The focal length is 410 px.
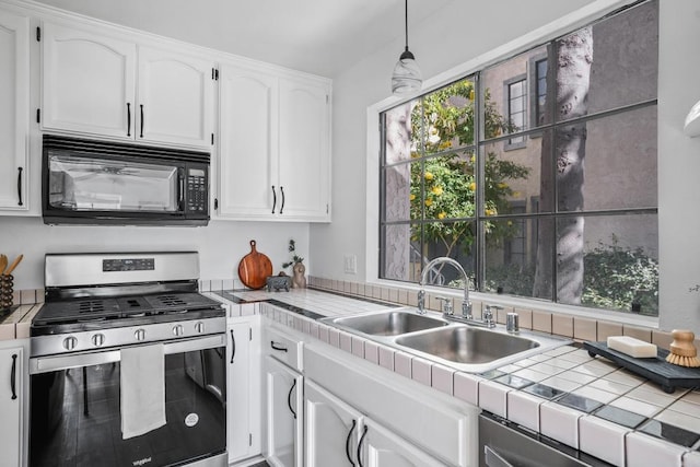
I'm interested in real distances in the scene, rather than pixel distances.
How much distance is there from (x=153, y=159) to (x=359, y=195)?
3.98ft

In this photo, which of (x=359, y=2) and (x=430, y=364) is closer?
(x=430, y=364)

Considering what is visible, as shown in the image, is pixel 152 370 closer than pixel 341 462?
No

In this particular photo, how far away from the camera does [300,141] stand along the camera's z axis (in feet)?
9.07

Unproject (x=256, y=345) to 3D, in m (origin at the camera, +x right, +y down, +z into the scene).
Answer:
(-0.52, 0.62, 2.26)

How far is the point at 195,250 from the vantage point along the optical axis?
267 centimetres

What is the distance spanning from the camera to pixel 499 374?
42.6 inches

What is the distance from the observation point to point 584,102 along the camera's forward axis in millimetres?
1535

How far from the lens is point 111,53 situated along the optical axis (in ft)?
7.07

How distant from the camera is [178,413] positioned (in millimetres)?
1946

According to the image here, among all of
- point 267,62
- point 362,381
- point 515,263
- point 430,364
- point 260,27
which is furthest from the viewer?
point 267,62

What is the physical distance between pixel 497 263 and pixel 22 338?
2.04 metres

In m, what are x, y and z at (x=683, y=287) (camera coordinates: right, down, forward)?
(0.97, 0.16, 1.18)

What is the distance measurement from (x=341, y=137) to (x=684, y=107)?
1.93 meters

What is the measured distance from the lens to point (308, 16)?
2.07m

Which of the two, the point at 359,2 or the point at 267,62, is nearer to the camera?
the point at 359,2

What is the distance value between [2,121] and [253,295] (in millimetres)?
1508

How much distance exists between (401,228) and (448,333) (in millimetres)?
891

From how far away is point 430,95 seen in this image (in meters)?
2.21

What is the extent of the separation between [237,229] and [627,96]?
7.51ft

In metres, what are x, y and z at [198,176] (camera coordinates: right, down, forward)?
(-0.88, -0.33, 2.36)

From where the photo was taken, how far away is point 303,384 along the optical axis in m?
1.85

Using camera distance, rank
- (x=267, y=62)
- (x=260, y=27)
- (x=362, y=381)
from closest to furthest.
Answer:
(x=362, y=381) → (x=260, y=27) → (x=267, y=62)
